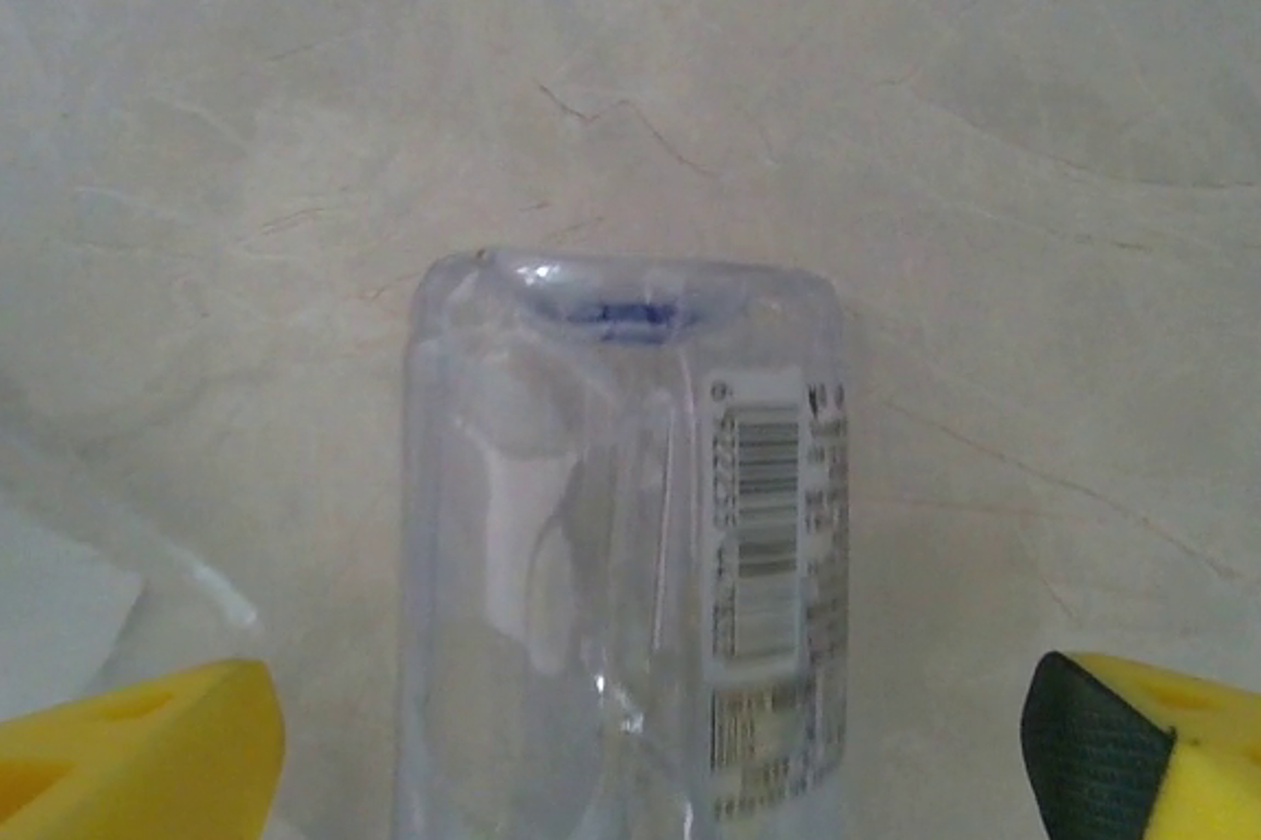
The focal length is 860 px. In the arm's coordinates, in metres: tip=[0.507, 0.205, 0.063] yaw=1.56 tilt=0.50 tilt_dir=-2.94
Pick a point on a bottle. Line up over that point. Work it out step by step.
Bottle: at (628, 577)
Where the gripper would land: (652, 703)
Offset right in the picture ≈ -0.001 m
Offset up in the picture ≈ 0.015 m
Picture right, in the arm's axes = (cos(yaw), sin(yaw)) = (cos(1.56), sin(1.56)) = (0.011, 1.000)
Picture up, in the arm's axes = (-sin(yaw), cos(yaw)) = (-1.000, 0.011)
Move = offset right · picture right + offset up · picture up = -0.001 · (0.011, 1.000) + 0.015 · (-1.000, 0.011) = (-0.015, -0.001) m
New position = tip + move = (0.507, 0.205) + (-0.015, -0.001) = (0.492, 0.204) m
Distance to move = √((-0.015)² + (-0.001)²) = 0.015 m
Lined up before moving (within 0.02 m)? 0.015 < 0.02, so yes
